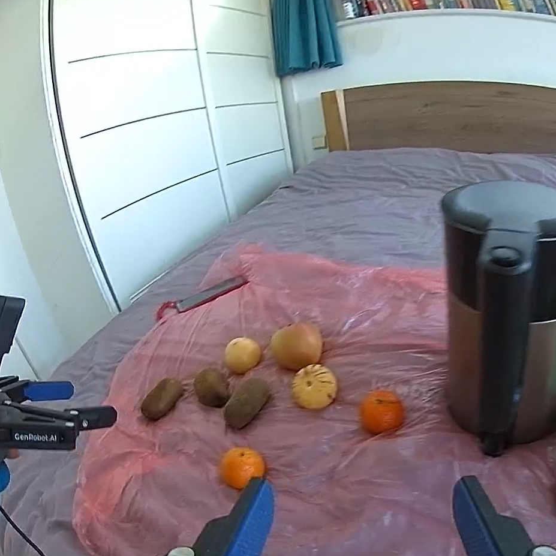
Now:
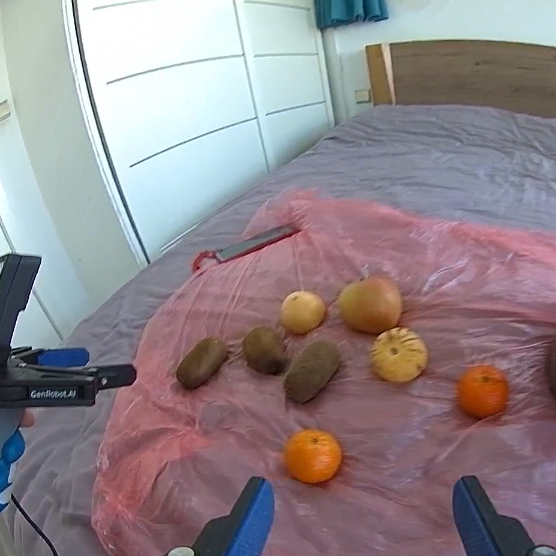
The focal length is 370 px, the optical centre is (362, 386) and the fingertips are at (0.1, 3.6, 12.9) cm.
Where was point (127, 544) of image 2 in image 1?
[100, 540]
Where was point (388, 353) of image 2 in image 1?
[304, 385]
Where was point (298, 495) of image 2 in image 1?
[229, 497]
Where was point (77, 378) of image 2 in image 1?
[58, 423]
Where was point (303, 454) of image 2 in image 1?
[232, 466]
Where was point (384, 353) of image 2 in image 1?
[301, 385]
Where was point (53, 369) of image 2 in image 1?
[36, 409]
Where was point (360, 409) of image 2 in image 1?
[282, 431]
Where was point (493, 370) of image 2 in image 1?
[389, 394]
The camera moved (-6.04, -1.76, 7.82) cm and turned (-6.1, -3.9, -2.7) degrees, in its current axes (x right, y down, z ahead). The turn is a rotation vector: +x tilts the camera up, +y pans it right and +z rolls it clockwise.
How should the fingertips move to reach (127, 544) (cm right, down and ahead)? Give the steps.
Match in image 1: (100, 540)
Lens distortion: too large to triangulate
Estimated depth ≈ 23.5 cm
Right of the camera ≈ -19.0 cm
Down from the camera ≈ 12.8 cm
From the fingertips = (right, down, depth) - fingertips = (-19.0, 12.8, 23.5) - (0.1, 3.6, 12.9) = (-19.1, 9.2, 10.6) cm
Between the fingers? no
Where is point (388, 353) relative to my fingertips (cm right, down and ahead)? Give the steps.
Match in image 1: (304, 385)
Lens distortion: small
Corrected for the turn = (304, 385) rotated by (6.1, 3.9, 2.7) degrees = (330, 343)
Parallax in x = 330 - 388 = -58 px
Pixels from centre = 330 - 362 = -32 px
Depth = (focal length · move right - pixels from centre · move ahead) / parallax = (370 · (-6.04) - (-32) · 7.82) / (-58) = (-2234.8 - (-250.24)) / (-58) = -1984.56 / (-58) = 34.2 cm
Right of the camera = (x - centre x) · depth / focal length = (388 - 362) · 34.2 / 370 = 2.4 cm
Down from the camera = (y - centre y) · depth / focal length = (353 - 386) · 34.2 / 370 = -3.1 cm
From the fingertips = (right, down, depth) - fingertips = (2.4, -3.1, 34.2) - (0.1, 3.6, 12.9) = (2.3, -6.7, 21.3) cm
Between the fingers? no
